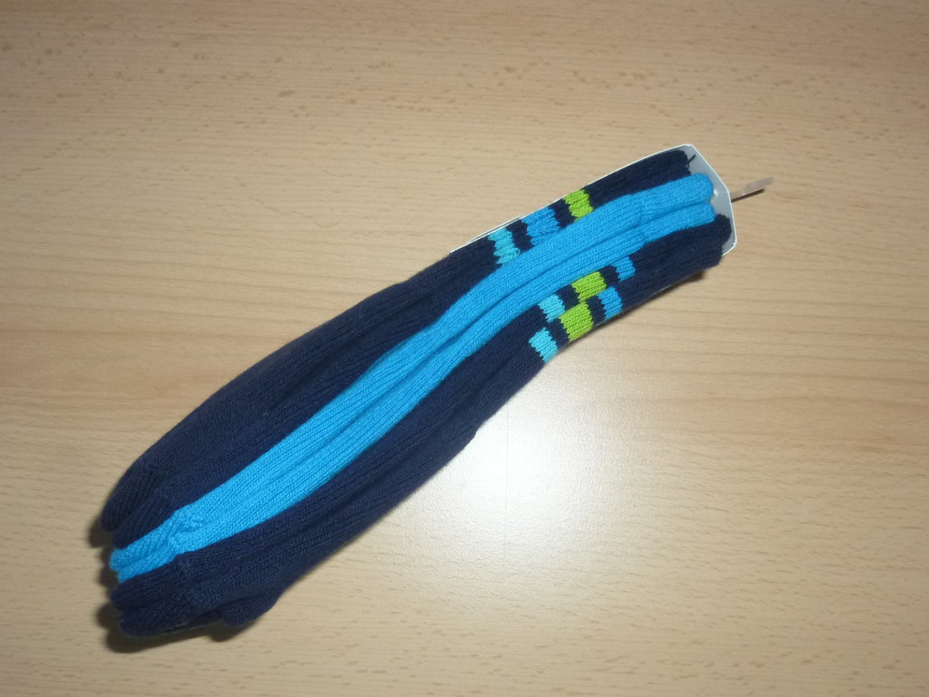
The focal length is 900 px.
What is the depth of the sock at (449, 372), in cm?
39.3
